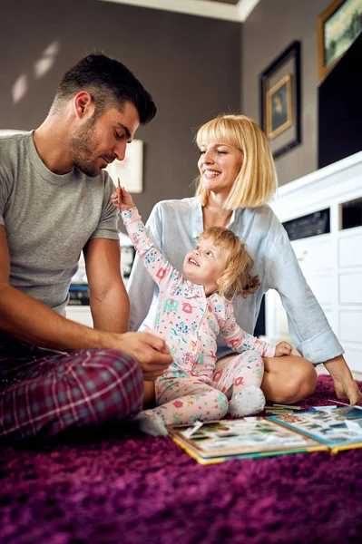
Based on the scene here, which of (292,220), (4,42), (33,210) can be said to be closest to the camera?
(33,210)

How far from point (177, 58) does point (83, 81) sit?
10.6ft

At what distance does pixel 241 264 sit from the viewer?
148cm

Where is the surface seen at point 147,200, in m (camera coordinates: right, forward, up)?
(-0.27, 4.15, 0.58)

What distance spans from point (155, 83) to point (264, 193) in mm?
2882

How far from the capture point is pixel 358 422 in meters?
1.15

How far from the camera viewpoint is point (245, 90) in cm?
438

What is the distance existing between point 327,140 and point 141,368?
2316mm

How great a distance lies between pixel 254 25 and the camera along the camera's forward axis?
13.8 feet

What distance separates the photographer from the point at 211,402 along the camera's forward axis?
1185 mm

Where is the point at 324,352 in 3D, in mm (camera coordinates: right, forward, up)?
(423, 1498, -237)

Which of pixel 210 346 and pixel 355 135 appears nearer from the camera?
pixel 210 346

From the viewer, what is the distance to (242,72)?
441 cm

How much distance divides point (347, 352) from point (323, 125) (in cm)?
137

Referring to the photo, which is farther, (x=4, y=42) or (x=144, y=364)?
(x=4, y=42)

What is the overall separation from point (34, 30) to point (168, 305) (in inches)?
133

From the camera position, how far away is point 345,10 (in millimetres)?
2906

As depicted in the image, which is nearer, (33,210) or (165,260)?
(33,210)

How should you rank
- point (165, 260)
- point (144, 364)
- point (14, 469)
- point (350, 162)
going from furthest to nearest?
1. point (350, 162)
2. point (165, 260)
3. point (144, 364)
4. point (14, 469)

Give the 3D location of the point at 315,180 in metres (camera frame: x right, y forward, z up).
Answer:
(0.70, 2.65, 0.48)

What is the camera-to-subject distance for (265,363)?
4.79 ft

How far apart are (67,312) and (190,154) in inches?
67.4

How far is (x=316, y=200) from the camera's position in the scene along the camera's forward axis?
273cm
